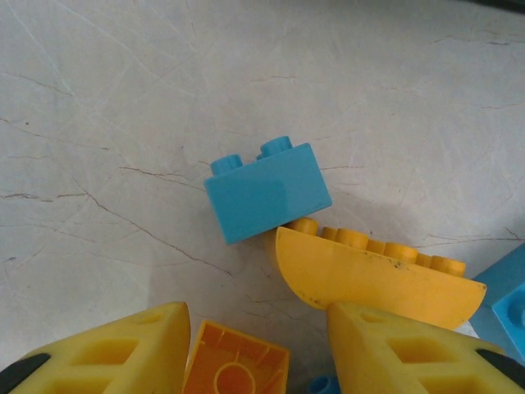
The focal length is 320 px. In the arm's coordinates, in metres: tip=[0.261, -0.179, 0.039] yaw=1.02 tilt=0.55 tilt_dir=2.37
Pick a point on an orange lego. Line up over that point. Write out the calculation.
Orange lego: pixel (238, 373)
Going straight down, the gripper lands at: (251, 300)
Error right in the image: about -0.006 m
Error up in the image: about -0.023 m
Image right, in the arm's axes = (cos(yaw), sin(yaw)) = (cos(1.02), sin(1.02)) = (0.523, 0.852)
Image up, in the arm's axes = (-sin(yaw), cos(yaw)) = (-0.852, 0.523)
Move = error right * image right + error up * image up = -0.006 * (0.523, 0.852) + (-0.023) * (-0.852, 0.523) = (0.016, -0.017) m
Goal = tip + move = (0.261, -0.179) + (0.016, -0.017) = (0.277, -0.196) m
Distance to move = sqrt(0.016^2 + (-0.017)^2) = 0.023 m
Lined up already (within 0.02 m)? 0.023 >= 0.02, so no
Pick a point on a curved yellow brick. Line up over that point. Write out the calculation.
Curved yellow brick: pixel (377, 275)
Going straight down, the gripper lands at: (251, 300)
Error right in the image: about 0.031 m
Error up in the image: about 0.012 m
Image right, in the arm's axes = (cos(yaw), sin(yaw)) = (cos(1.02), sin(1.02)) = (0.523, 0.852)
Image up, in the arm's axes = (-sin(yaw), cos(yaw)) = (-0.852, 0.523)
Move = error right * image right + error up * image up = 0.031 * (0.523, 0.852) + 0.012 * (-0.852, 0.523) = (0.006, 0.033) m
Goal = tip + move = (0.261, -0.179) + (0.006, 0.033) = (0.267, -0.146) m
Distance to move = sqrt(0.006^2 + 0.033^2) = 0.034 m
Lined up already (within 0.02 m)? 0.034 >= 0.02, so no
